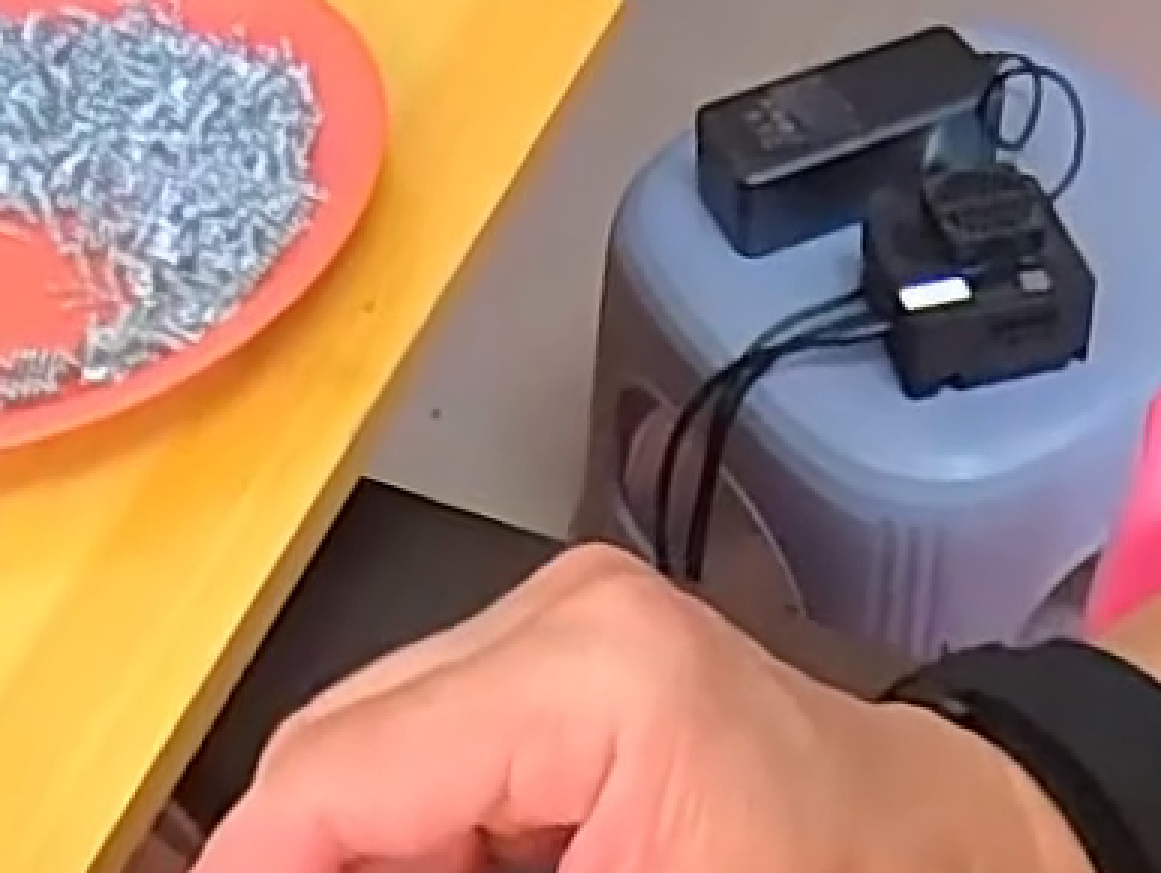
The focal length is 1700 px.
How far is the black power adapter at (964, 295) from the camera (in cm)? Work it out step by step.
Edges: (979, 163), (978, 387)
Actual size ≈ 9.1 cm
Size in pixels = √((979 − 978)² + (387 − 163)²) = 224 px
Depth = focal length × actual size ÷ size in pixels = 1700 × 9.1 ÷ 224 = 69.1 cm
